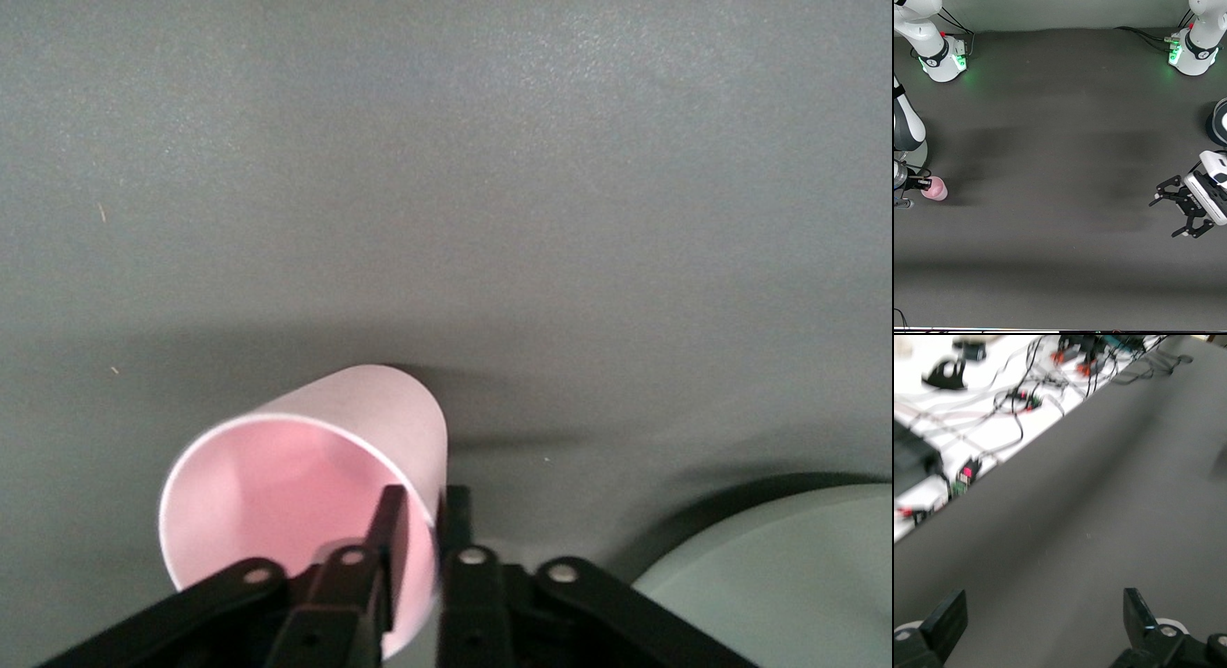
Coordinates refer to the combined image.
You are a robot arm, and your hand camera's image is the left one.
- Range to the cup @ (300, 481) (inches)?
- 7.7 in
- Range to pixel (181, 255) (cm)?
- 20.2 cm
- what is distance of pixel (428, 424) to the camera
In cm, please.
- 18.5 cm
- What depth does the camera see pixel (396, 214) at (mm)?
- 199 mm
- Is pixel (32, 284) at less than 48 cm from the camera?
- yes
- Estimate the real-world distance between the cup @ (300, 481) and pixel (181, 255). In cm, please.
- 9.6 cm
